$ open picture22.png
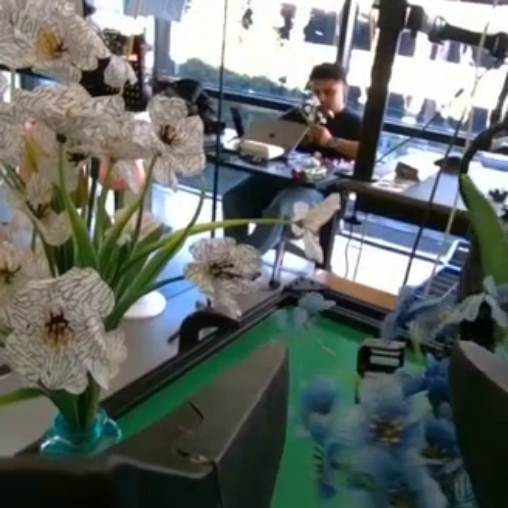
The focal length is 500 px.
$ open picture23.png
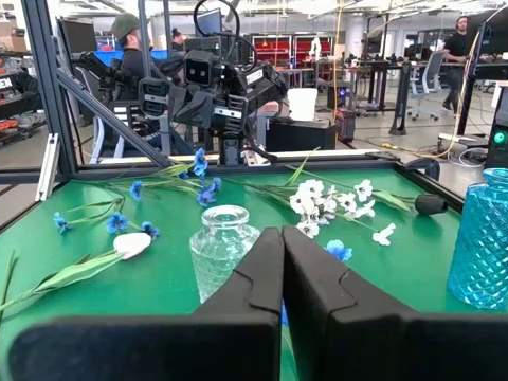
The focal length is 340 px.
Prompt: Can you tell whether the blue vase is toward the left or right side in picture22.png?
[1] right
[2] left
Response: [2]

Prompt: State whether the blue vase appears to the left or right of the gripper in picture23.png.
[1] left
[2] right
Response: [2]

